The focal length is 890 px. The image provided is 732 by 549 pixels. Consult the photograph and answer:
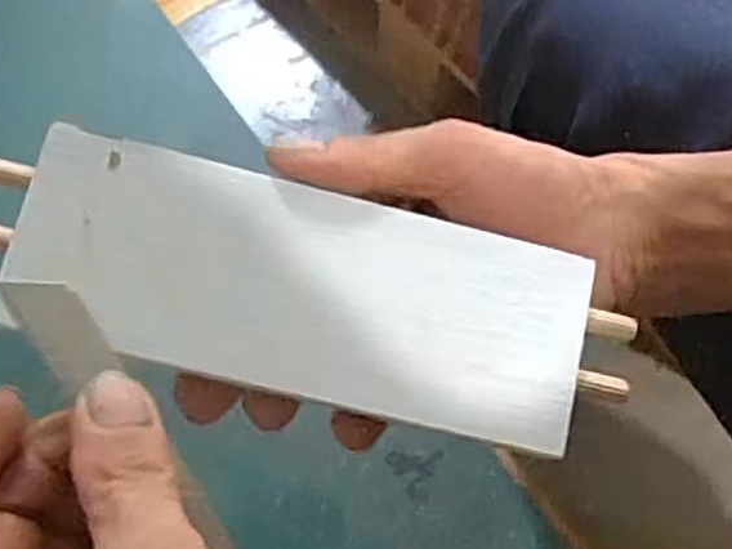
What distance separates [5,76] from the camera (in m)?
0.837

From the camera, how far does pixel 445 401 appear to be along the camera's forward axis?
0.880 ft

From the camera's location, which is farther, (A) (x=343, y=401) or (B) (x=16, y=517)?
(A) (x=343, y=401)

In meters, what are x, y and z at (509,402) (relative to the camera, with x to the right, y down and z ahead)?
(0.044, 0.039, 0.270)

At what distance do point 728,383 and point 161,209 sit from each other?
299 mm

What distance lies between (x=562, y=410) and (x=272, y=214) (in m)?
0.108

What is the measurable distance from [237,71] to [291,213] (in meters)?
0.750

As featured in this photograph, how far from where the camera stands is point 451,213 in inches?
11.12

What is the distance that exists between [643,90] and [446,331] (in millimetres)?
174

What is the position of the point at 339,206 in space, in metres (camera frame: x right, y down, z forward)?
(-0.008, -0.021, 0.278)

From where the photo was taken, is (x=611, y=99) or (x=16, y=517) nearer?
(x=16, y=517)

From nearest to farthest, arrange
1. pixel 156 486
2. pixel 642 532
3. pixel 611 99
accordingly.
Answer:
pixel 156 486 < pixel 611 99 < pixel 642 532

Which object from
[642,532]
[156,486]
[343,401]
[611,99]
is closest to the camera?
[156,486]

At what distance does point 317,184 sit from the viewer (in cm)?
27.8

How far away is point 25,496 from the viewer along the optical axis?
9.51 inches

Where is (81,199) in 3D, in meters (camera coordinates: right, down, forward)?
(-0.085, -0.023, 0.269)

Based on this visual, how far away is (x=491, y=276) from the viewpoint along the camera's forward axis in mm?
278

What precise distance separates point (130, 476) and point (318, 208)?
100 mm

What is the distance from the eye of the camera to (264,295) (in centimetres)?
27.0

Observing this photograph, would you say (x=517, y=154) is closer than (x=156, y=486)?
No

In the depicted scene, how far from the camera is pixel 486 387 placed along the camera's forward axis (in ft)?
0.886

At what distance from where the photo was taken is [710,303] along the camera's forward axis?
330mm

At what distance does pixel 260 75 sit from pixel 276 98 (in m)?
0.038
